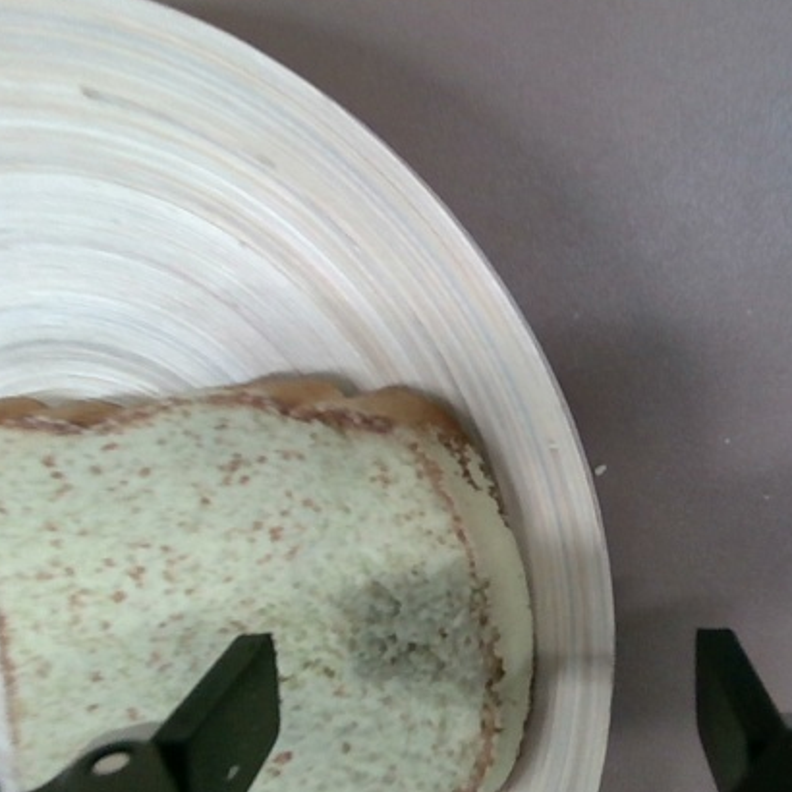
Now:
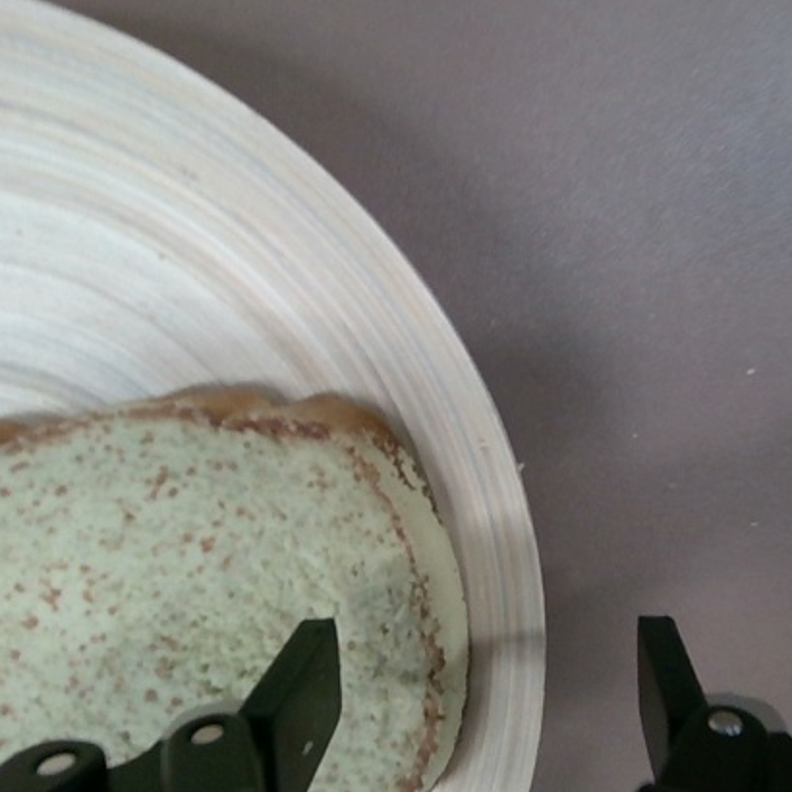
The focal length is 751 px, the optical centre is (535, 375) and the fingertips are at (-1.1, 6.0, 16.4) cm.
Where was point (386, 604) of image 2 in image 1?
[445, 607]
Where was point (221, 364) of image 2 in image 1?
[297, 352]
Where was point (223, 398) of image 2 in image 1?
[296, 388]
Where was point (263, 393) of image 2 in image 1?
[337, 383]
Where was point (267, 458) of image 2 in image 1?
[332, 450]
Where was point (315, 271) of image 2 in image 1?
[386, 259]
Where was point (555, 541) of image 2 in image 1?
[637, 550]
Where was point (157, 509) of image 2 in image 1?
[230, 495]
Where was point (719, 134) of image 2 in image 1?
out of view
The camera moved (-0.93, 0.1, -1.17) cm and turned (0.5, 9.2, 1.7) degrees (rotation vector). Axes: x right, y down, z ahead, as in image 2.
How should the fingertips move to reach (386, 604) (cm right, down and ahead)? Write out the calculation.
In image 1: (445, 607)
Lens distortion: small
With the camera's turn undone = (445, 607) rotated by (-0.5, -9.2, -1.7) degrees = (326, 626)
Parallax in x = 326 - 386 = -60 px
Pixels from centre = 326 - 535 = -209 px
Depth = (focal length * move right - pixels from centre * move ahead) / parallax = (751 * (-0.93) - (-209) * (-1.17)) / (-60) = (-698.43 - 244.53) / (-60) = -942.96 / (-60) = 15.7 cm
Right of the camera = (x - centre x) * depth / focal length = (386 - 535) * 15.7 / 751 = -3.1 cm
Down from the camera = (y - centre y) * depth / focal length = (604 - 375) * 15.7 / 751 = 4.8 cm
From the fingertips = (right, down, depth) - fingertips = (-3.1, 4.8, 15.7) - (-1.1, 6.0, 16.4) = (-2.0, -1.2, -0.7) cm
Would closing now pinch that exact spot? maybe
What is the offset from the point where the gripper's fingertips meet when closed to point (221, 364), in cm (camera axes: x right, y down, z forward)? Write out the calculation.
In image 1: (297, 352)
Lens distortion: small
With the camera's turn undone = (297, 352) rotated by (-0.5, -9.2, -1.7) degrees = (155, 367)
Parallax in x = 155 - 221 = -66 px
Pixels from centre = 155 - 535 = -380 px
Depth = (focal length * move right - pixels from centre * move ahead) / parallax = (751 * (-0.93) - (-380) * (-1.17)) / (-66) = (-698.43 - 444.6) / (-66) = -1143.03 / (-66) = 17.3 cm
Right of the camera = (x - centre x) * depth / focal length = (221 - 535) * 17.3 / 751 = -7.2 cm
Down from the camera = (y - centre y) * depth / focal length = (364 - 375) * 17.3 / 751 = -0.3 cm
From the fingertips = (right, down, depth) - fingertips = (-7.2, -0.3, 17.3) - (-1.1, 6.0, 16.4) = (-6.1, -6.3, 0.9) cm
Would closing now pinch that exact spot? no
